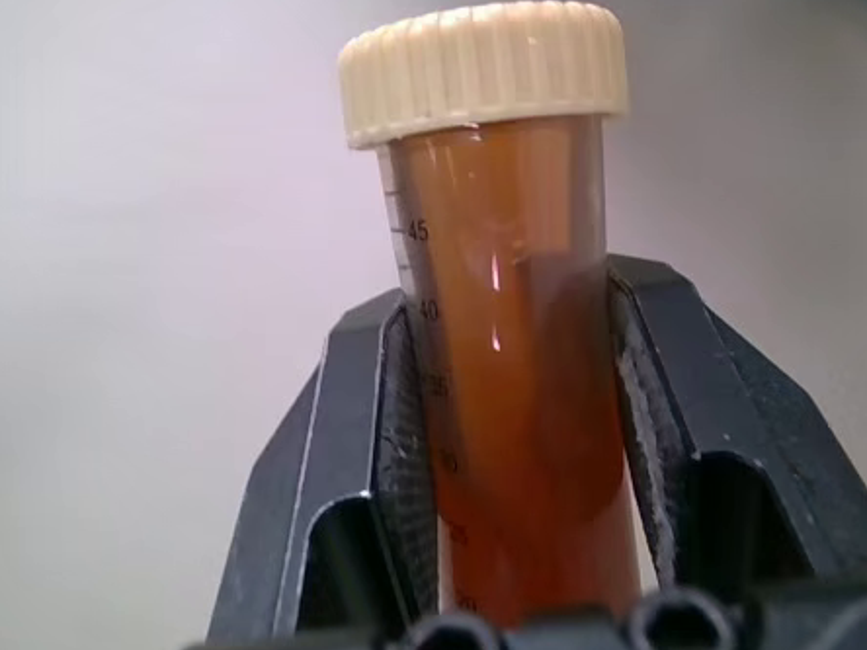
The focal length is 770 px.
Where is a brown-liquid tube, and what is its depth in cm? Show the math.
Pixel: (498, 203)
Endpoints: (423, 383), (611, 360)
Apparent span = √((611 − 423)² + (383 − 360)²) = 189 px
True span ≈ 2.1 cm
Depth = focal length × true span ÷ apparent span = 770 × 2.1 ÷ 189 = 8.6 cm
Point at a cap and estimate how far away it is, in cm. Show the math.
Pixel: (481, 65)
Endpoints: (342, 86), (623, 51)
Apparent span = √((623 − 342)² + (86 − 51)²) = 283 px
True span ≈ 3.1 cm
Depth = focal length × true span ÷ apparent span = 770 × 3.1 ÷ 283 = 8.4 cm
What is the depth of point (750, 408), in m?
0.065
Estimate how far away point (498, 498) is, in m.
0.084
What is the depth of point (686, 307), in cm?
7.9
